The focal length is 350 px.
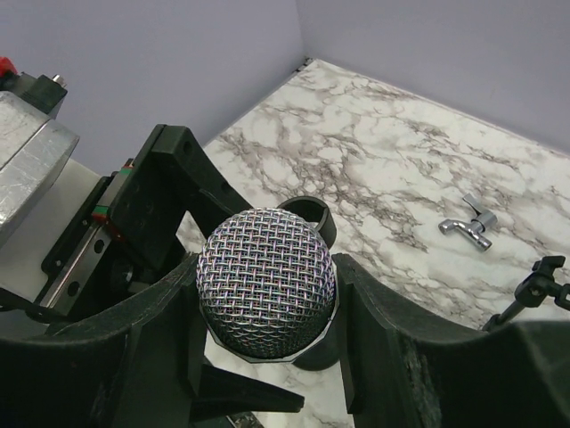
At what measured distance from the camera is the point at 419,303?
0.551 meters

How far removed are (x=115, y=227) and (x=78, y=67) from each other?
60.3cm

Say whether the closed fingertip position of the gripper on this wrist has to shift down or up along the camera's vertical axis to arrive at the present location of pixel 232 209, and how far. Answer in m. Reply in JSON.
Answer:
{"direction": "up", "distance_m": 0.023}

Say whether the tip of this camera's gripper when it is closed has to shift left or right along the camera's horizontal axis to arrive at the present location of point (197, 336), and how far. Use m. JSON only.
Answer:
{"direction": "left", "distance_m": 0.024}

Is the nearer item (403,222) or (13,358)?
(13,358)

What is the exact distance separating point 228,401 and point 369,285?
0.102 meters

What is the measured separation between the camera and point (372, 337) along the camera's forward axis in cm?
8.2

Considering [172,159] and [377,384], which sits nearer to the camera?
[377,384]

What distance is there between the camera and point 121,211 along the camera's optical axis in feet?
0.509

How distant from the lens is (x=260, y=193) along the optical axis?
734 millimetres

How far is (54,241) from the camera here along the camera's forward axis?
0.463 ft

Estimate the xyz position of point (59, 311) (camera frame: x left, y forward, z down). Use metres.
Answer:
(0.090, 0.136, 0.038)

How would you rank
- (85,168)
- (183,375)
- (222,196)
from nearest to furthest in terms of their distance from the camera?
(183,375) → (85,168) → (222,196)

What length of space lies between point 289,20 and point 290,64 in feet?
0.379

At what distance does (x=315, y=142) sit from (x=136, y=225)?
25.88 inches

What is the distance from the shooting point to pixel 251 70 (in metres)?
0.890

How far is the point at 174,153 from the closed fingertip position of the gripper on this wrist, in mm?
72

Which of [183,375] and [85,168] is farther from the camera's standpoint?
[85,168]

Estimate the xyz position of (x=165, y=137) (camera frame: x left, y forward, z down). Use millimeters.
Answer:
(61, 175, -39)

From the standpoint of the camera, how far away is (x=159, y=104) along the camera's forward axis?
75.5 cm

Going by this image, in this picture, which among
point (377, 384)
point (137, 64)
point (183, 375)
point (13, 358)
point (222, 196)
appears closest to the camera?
point (13, 358)

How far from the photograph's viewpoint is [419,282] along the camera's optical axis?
57.0cm

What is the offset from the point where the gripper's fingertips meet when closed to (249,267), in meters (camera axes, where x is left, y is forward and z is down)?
(0.005, -0.044, -0.004)

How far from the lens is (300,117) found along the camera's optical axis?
841mm

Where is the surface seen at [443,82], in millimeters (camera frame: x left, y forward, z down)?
(-336, 744, -286)

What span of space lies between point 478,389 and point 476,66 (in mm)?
780
